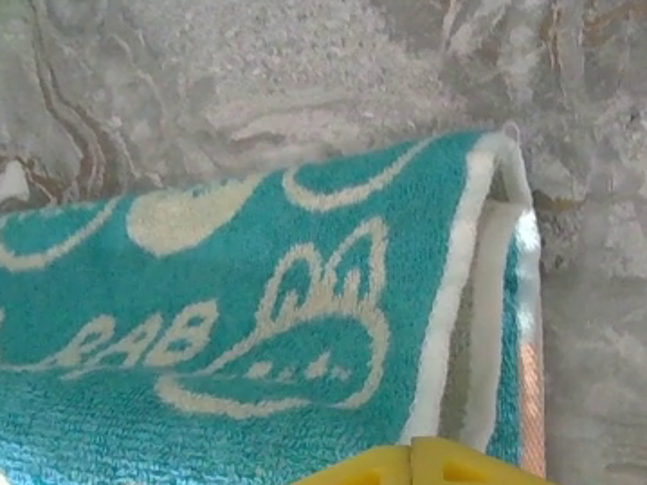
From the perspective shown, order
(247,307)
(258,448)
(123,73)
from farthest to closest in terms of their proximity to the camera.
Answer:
(123,73) → (247,307) → (258,448)

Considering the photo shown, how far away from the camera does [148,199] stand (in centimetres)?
23.2

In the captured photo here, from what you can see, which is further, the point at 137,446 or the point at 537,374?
the point at 537,374

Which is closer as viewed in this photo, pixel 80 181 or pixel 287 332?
pixel 287 332

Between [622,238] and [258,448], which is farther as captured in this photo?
[622,238]

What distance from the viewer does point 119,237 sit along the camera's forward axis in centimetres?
23.0

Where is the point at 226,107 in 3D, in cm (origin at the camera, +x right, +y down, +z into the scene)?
(-3.3, -4.7, 24.6)

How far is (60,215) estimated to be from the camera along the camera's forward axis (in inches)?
9.81

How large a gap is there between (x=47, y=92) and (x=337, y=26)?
0.134m

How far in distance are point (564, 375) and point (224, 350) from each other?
88 millimetres

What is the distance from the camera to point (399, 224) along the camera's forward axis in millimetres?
167

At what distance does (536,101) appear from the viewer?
0.622 feet

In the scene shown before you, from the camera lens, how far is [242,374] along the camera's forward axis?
0.581 ft

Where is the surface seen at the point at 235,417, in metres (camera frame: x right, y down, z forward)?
(-0.016, 0.033, 0.139)

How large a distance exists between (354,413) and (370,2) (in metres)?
0.143

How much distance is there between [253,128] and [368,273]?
0.301ft

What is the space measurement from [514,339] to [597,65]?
0.258 ft

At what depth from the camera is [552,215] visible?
18.2 centimetres

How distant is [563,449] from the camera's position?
0.172m

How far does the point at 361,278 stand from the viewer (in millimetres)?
167

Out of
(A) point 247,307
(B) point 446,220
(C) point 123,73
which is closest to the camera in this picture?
(B) point 446,220

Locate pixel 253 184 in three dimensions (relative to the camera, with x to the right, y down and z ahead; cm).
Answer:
(-2.0, -1.7, 21.0)

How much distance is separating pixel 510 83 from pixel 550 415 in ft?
0.300
